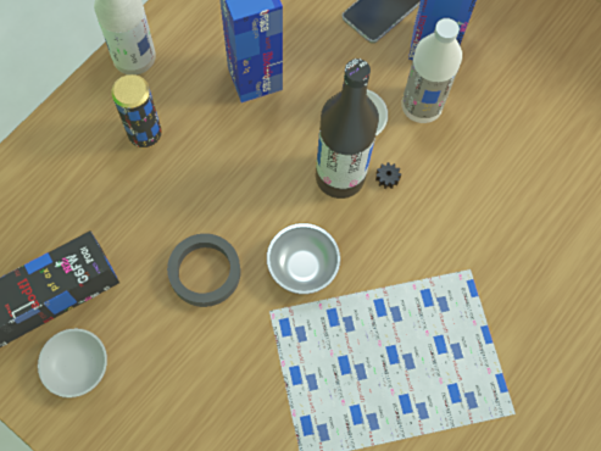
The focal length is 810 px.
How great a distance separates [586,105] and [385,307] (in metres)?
0.464

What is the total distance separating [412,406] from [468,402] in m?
0.077

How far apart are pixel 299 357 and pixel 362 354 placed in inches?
3.49

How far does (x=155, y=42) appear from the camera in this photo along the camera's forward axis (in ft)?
4.265

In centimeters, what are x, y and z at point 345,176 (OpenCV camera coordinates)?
(6.3, -6.9, 113.2)

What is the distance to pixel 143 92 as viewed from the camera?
1115mm

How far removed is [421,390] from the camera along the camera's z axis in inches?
43.76

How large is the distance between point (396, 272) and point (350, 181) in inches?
5.88

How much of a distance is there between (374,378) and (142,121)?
49.1 cm

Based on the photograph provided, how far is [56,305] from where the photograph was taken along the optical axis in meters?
1.098

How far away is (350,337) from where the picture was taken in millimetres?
1136

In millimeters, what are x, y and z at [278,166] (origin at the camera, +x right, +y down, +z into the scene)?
(-33, -90, 1227)

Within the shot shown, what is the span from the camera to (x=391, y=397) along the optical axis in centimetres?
110.7

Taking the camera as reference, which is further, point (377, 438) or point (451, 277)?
point (451, 277)

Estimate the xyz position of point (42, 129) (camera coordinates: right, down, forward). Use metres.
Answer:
(-0.401, -0.149, 1.240)

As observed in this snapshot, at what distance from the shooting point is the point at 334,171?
1.124m

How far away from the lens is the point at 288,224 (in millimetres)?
1193

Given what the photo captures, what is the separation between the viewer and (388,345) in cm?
113.3

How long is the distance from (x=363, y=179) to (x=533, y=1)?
447mm
